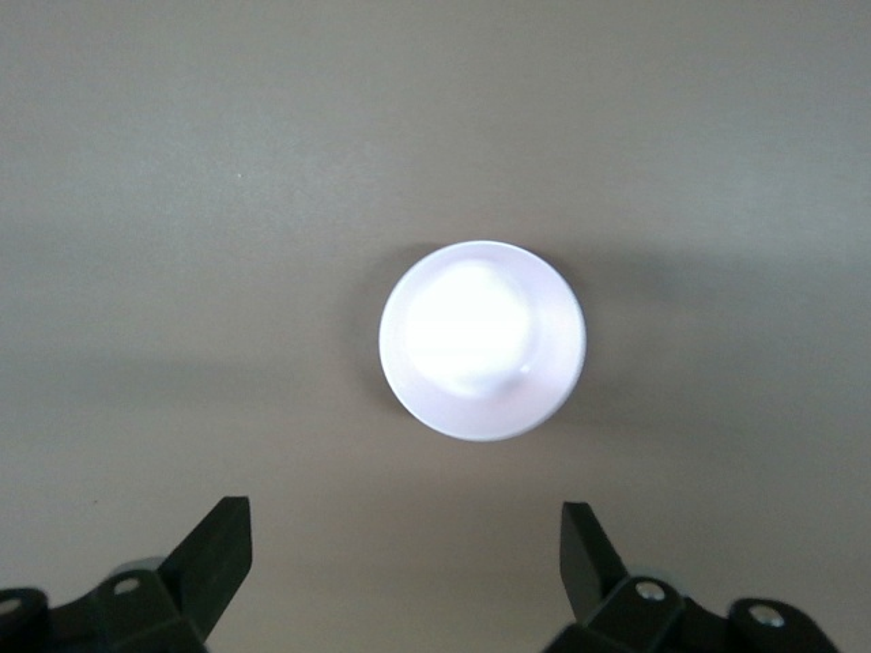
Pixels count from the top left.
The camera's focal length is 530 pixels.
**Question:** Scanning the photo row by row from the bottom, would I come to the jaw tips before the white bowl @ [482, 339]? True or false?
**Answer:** True.

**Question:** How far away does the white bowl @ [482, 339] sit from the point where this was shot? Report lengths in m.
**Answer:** The white bowl sits about 0.350m away.

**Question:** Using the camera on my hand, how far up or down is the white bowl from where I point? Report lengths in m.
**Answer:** Go 0.041m up.

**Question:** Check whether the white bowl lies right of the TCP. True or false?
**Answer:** True.

